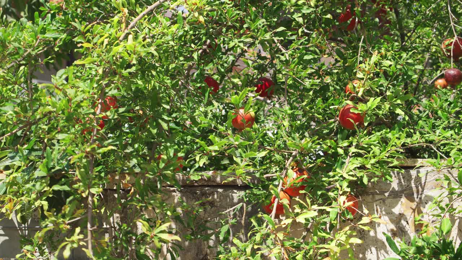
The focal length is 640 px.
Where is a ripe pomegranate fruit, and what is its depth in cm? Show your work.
Pixel: (292, 182)
Edges: (287, 194), (304, 169)
Size in pixels = sqrt((304 - 287)**2 + (194 - 169)**2) = 30 px
True size ~ 9.1 cm
Distance = focal length * true size / size in pixels = 640 * 9.1 / 30 = 194.1 cm
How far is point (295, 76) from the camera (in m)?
2.010
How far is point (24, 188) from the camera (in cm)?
171.7
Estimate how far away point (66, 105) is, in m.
1.570
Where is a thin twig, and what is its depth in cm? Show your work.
Pixel: (91, 174)
Edges: (89, 255), (103, 85)
Size in pixels = sqrt((103 - 89)**2 + (255 - 85)**2) = 171 px
True size ~ 43.8 cm
Distance = focal length * true size / size in pixels = 640 * 43.8 / 171 = 163.9 cm
